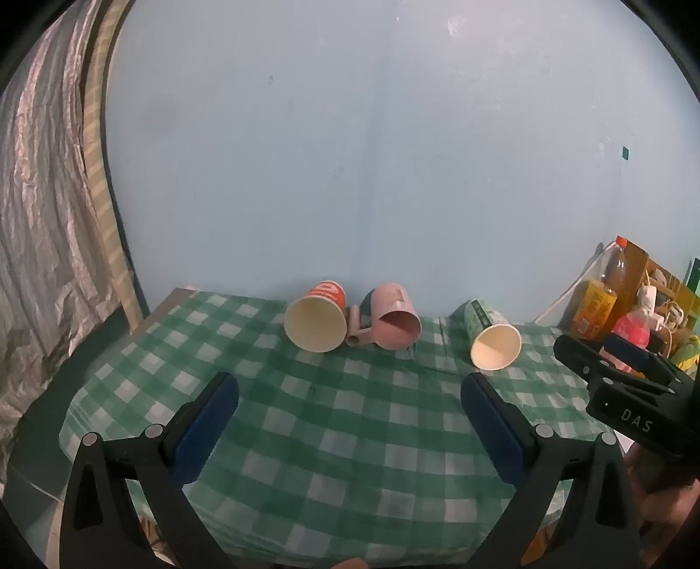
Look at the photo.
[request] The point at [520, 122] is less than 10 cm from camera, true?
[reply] Nope.
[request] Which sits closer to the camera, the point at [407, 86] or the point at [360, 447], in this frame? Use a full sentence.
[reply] Between the point at [360, 447] and the point at [407, 86], the nearer to the camera turns out to be the point at [360, 447].
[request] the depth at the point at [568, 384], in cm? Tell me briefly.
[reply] The point at [568, 384] is at a depth of 34 cm.
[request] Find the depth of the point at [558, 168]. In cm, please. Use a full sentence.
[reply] The z-distance from the camera to the point at [558, 168] is 34 cm.
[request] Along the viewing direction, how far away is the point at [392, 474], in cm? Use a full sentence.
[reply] Along the camera's viewing axis, the point at [392, 474] is 23 cm out.
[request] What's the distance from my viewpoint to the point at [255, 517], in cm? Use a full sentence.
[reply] The camera sees the point at [255, 517] at a depth of 17 cm.
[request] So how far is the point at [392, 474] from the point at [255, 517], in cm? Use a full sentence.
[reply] The vector from the point at [392, 474] to the point at [255, 517] has a length of 14 cm.
